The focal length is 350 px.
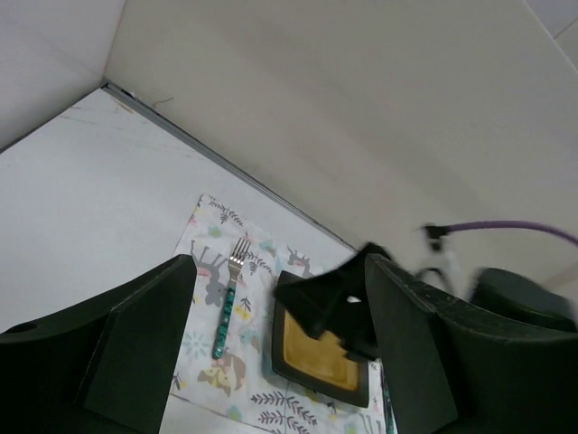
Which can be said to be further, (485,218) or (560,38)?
(485,218)

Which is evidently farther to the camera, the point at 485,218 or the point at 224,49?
the point at 485,218

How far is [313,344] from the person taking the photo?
589 mm

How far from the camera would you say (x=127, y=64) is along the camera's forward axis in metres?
0.662

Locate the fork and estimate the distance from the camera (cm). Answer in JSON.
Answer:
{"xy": [228, 303], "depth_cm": 53.2}

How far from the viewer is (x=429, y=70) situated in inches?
24.71

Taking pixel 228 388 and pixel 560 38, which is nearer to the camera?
pixel 228 388

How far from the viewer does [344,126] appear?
0.706 metres

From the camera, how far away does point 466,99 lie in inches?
25.79

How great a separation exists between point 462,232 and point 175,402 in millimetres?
735

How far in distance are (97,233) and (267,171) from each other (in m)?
0.396

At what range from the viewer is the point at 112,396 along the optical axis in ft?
0.272

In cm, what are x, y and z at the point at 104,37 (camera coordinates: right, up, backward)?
(-31.8, 31.2, -59.2)

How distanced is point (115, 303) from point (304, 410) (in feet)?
1.604

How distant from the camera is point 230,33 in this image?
614 mm

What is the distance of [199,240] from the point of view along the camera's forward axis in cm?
57.9

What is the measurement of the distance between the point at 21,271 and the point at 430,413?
1.496ft

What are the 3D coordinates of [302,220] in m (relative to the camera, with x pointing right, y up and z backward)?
(0.026, 0.004, -0.810)
